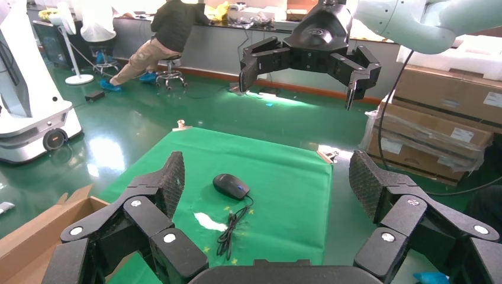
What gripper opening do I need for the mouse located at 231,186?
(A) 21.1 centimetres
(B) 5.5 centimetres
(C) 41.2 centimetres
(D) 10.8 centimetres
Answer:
(B) 5.5 centimetres
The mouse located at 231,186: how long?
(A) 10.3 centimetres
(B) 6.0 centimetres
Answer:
(A) 10.3 centimetres
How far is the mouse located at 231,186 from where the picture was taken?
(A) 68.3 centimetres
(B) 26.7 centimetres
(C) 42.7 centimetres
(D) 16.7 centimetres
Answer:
(A) 68.3 centimetres
